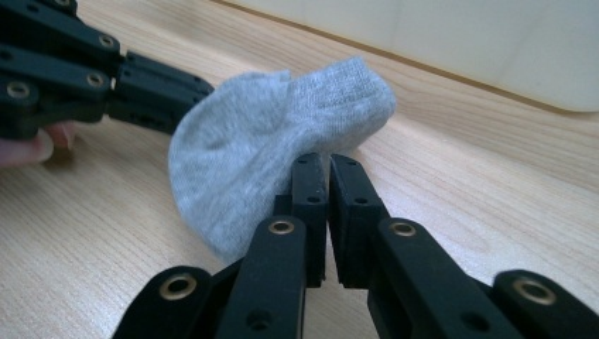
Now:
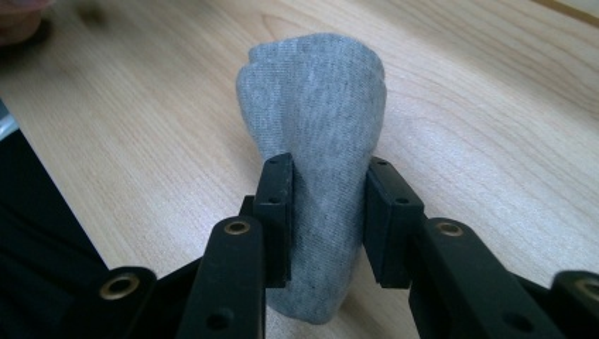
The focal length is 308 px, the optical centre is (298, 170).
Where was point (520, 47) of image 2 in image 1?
hidden
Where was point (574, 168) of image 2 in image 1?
[402, 153]
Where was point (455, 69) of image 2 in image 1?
hidden
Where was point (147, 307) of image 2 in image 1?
on the gripper
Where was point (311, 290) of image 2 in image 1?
hidden
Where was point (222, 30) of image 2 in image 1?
hidden
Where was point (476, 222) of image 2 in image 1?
hidden
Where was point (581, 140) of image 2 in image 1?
[403, 134]
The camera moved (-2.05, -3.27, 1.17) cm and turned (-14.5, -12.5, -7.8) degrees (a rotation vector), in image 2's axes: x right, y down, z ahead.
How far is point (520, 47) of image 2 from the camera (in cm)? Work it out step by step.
In image 1: hidden, so can't triangulate
Depth ≈ 13.2 cm
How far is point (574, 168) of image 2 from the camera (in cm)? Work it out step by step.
In image 1: (402, 153)
Lens distortion: small
Corrected for the turn = (402, 153) rotated by (14.5, 12.5, 7.8) degrees = (499, 87)
Disparity in y = 87 - 168 = -81 px
Pixels from centre = 87 - 170 = -83 px
Depth = (focal length × move down - pixels from centre × move ahead) / disparity = (308 × (-3.27) - (-83) × 1.17) / (-81) = (-1007.16 - (-97.11)) / (-81) = -910.05 / (-81) = 11.2 cm
